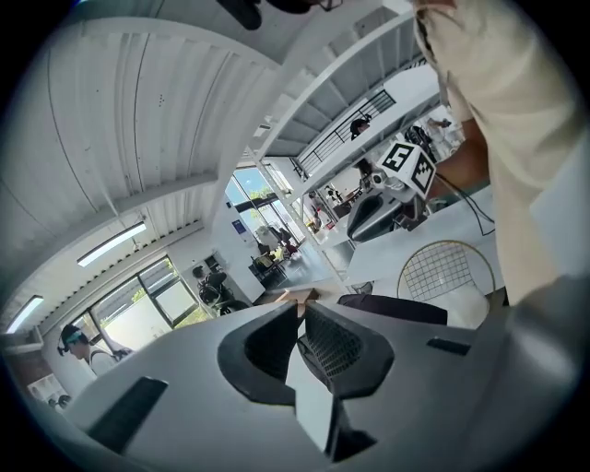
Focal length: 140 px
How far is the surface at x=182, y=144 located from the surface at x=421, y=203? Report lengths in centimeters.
Straight line: 221.9 centimeters.
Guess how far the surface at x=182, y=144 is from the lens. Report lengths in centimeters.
The depth is 123.7 centimeters.
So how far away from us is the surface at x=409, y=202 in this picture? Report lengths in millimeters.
Roughly 194 millimeters.
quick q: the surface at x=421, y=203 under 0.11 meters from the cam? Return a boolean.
false
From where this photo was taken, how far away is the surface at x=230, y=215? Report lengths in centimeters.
414.3 centimeters, roughly.
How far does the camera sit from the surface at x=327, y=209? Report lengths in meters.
Maybe 1.465 meters.
